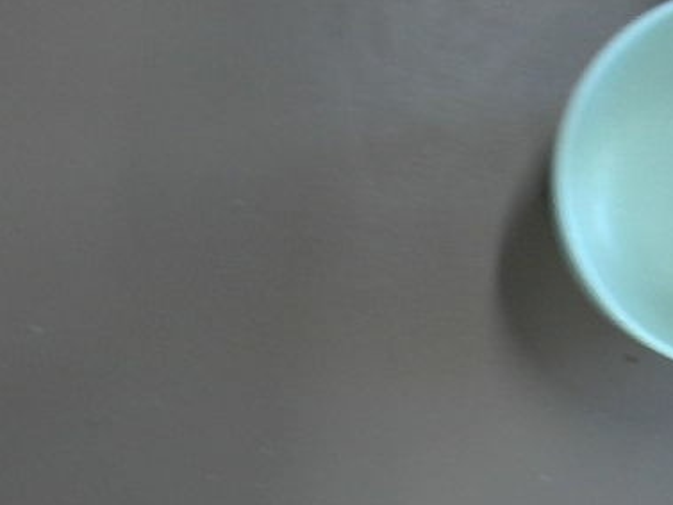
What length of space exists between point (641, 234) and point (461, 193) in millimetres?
73

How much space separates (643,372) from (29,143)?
0.855 ft

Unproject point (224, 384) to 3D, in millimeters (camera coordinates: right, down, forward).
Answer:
(-44, 52, 323)

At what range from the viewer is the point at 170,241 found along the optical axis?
33.1 centimetres

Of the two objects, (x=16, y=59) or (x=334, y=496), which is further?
(x=16, y=59)

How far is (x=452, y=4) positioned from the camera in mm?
343

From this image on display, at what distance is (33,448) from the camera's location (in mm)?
320

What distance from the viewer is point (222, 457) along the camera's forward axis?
31.9 centimetres

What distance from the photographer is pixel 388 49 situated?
341mm

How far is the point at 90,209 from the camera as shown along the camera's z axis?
0.332m

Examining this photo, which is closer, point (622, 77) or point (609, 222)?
point (622, 77)

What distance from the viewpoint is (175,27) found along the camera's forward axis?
0.342 metres

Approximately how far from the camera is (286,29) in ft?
1.122

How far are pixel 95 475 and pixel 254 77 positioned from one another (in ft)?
0.555

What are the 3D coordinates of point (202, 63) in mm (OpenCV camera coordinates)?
(-54, -76, 340)

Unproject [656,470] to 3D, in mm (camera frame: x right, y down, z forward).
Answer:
(127, 86, 318)

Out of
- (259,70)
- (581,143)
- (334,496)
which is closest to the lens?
(581,143)

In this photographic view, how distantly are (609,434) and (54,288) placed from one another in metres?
0.227

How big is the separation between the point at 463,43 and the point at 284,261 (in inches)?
4.53

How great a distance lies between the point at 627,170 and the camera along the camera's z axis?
0.323 meters

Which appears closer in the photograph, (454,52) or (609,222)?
(609,222)

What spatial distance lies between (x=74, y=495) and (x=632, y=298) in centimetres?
22.7

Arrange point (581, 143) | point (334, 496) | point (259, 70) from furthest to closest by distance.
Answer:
point (259, 70) > point (334, 496) > point (581, 143)
